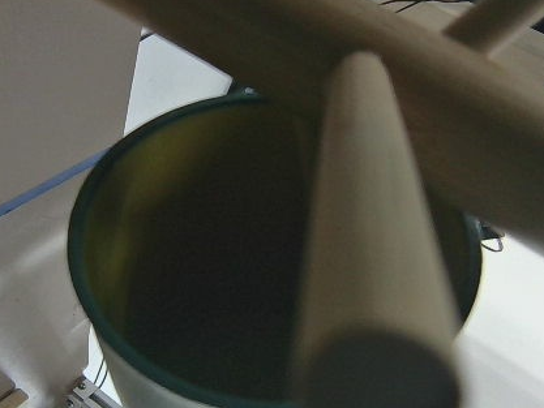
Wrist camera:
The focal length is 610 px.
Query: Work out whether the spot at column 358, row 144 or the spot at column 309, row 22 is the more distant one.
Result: The spot at column 309, row 22.
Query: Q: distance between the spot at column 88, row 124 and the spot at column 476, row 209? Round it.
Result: 16 in.
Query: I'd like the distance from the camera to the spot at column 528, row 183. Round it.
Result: 4 in.
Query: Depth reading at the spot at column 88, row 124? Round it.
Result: 19 in.
